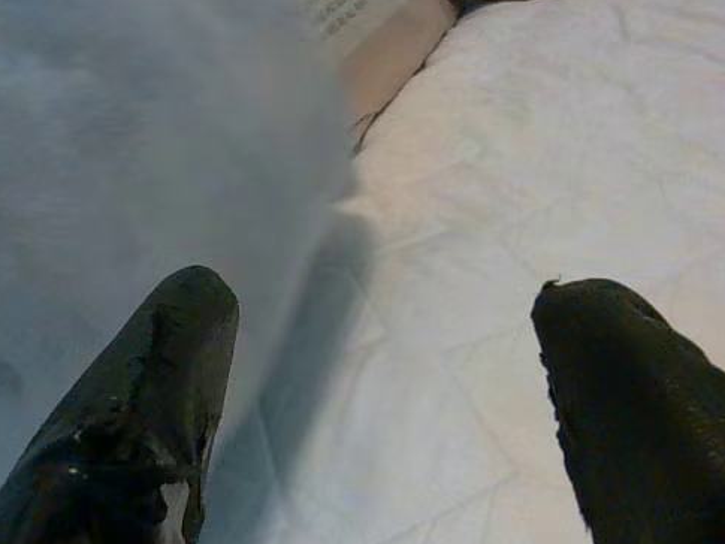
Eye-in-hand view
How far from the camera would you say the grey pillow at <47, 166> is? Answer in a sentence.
It's 0.192 m away.

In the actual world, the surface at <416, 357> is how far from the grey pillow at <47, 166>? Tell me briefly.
Looks like 0.226 m.

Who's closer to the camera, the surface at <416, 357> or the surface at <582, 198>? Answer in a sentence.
The surface at <416, 357> is the nearer one.

